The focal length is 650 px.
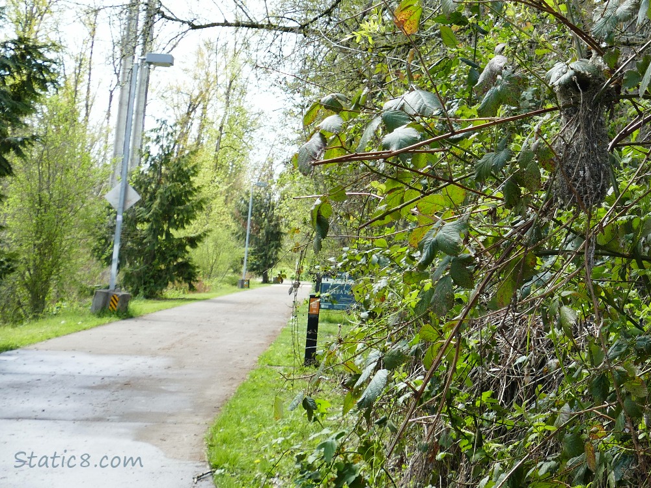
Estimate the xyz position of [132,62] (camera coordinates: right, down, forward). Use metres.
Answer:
(-4.62, -4.34, 15.66)

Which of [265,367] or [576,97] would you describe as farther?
[265,367]

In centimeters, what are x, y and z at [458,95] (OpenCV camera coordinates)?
(71, -79, 349)

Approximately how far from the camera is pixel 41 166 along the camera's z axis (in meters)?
17.3

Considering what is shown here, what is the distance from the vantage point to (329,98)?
190 cm

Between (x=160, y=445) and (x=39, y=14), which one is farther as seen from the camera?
(x=39, y=14)

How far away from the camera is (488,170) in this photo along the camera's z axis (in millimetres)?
1706

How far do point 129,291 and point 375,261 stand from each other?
22.1m

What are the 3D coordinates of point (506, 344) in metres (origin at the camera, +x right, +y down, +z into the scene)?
(0.87, 0.48, 3.13)

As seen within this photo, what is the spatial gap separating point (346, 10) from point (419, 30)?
70.1 inches

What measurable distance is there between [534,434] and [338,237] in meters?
1.01

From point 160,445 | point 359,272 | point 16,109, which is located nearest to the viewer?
point 359,272

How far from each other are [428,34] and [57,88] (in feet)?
29.2

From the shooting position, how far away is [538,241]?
1813 millimetres

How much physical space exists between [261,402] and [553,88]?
623 centimetres

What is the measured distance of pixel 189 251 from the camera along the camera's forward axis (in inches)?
1046

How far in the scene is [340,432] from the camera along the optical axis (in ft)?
8.77

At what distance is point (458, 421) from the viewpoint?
2698mm

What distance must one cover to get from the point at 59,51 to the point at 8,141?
1.87 meters

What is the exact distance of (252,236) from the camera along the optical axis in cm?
4878

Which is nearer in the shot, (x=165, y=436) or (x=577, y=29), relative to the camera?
(x=577, y=29)

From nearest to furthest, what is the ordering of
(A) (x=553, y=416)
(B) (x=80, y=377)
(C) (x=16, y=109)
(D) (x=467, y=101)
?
(A) (x=553, y=416) < (D) (x=467, y=101) < (B) (x=80, y=377) < (C) (x=16, y=109)

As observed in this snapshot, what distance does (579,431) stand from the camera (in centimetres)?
208
